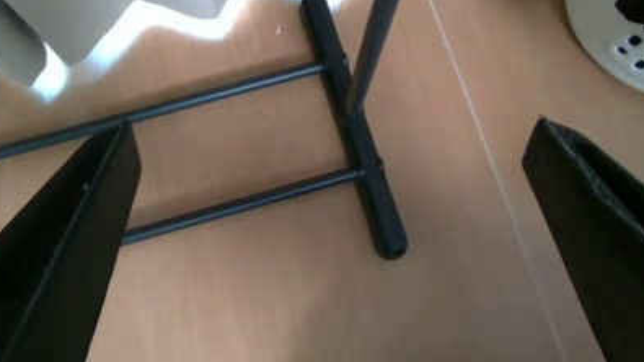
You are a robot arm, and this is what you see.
1. Can you tell how far the spot at [100, 114] is from the camera? Report lengths in centimeters. Tell me briefly.
Estimated at 75.5 cm.
2. Range to the spot at [207, 282]? Report lengths in centimeters. Tell me briefly.
Somewhere near 71.0 cm.
3. Not the pixel distance, the real one: how far is the spot at [232, 193] from the spot at [100, 114]? Report lengths in centimeters. Tell me briefly.
22.6 cm
4. How much distance separates the camera from the spot at [232, 193]? Report lengths in centimeters. Tell me briefly.
73.9 cm, roughly.
5. How far away does the spot at [282, 172] sit from the point where this was shot? Report lengths in centimeters. Tell me briefly.
Close to 74.9 cm.
